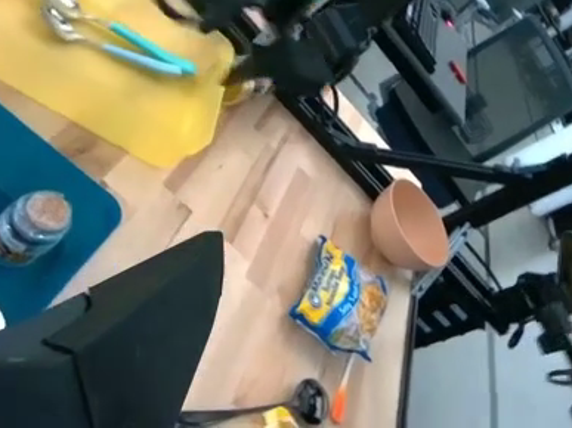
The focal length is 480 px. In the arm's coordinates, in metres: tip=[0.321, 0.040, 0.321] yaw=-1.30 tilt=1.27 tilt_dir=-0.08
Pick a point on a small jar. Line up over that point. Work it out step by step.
Small jar: pixel (27, 225)
Going straight down, the gripper lands: below the picture
Error right in the picture ≈ -0.033 m
Error up in the picture ≈ 0.134 m
Picture right, in the arm's axes = (cos(yaw), sin(yaw)) = (cos(-1.30), sin(-1.30)) = (0.267, -0.964)
Picture up, in the arm's axes = (-sin(yaw), cos(yaw)) = (0.964, 0.267)
Move = error right · picture right + error up · picture up = -0.033 · (0.267, -0.964) + 0.134 · (0.964, 0.267) = (0.120, 0.068) m
New position = tip + move = (0.321, 0.040) + (0.120, 0.068) = (0.441, 0.108) m
Distance to move = √(0.120² + 0.068²) = 0.138 m
Lined up to begin with (within 0.02 m)? 0.138 ≥ 0.02, so no
